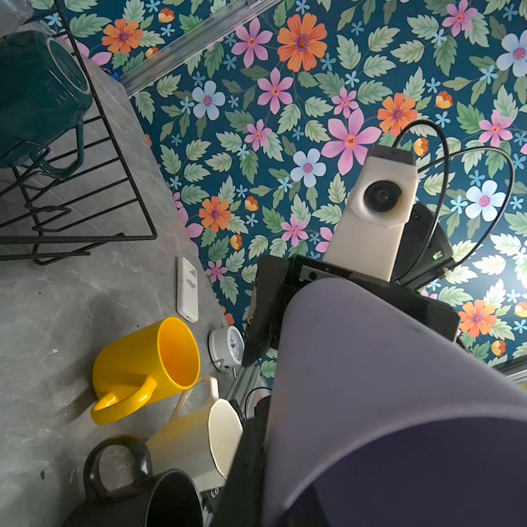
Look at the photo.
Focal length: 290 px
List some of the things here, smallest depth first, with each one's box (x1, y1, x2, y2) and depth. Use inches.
1. black mug: [64, 435, 203, 527], 11.1 in
2. yellow mug: [91, 317, 200, 424], 12.1 in
3. white mug: [147, 376, 242, 491], 12.2 in
4. white remote control: [177, 257, 199, 322], 22.9 in
5. white round dial gauge: [208, 326, 244, 371], 23.9 in

